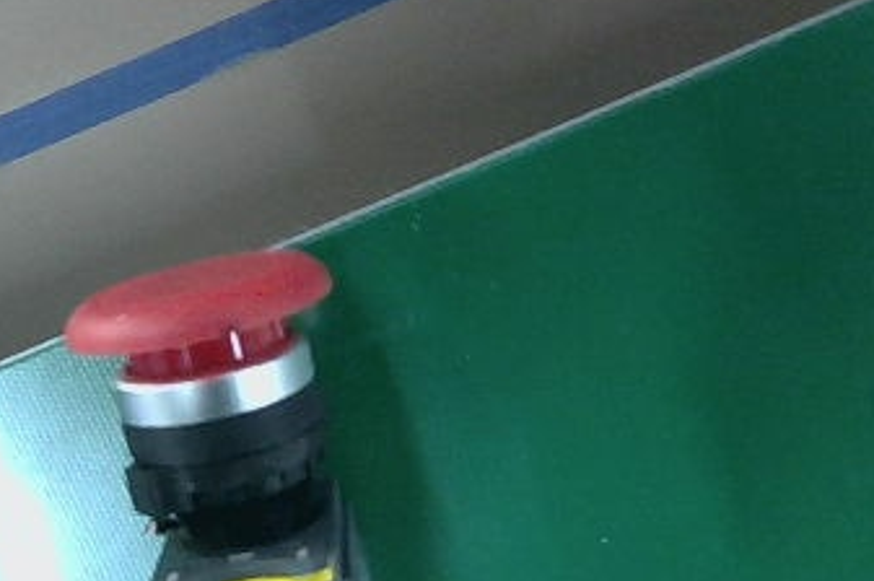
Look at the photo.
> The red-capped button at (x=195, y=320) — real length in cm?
About 4.0 centimetres
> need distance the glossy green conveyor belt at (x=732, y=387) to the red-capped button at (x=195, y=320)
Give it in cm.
About 8.6 centimetres
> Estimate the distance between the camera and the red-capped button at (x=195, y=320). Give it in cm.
About 17.2 centimetres
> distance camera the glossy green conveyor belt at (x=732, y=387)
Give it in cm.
About 19.1 centimetres
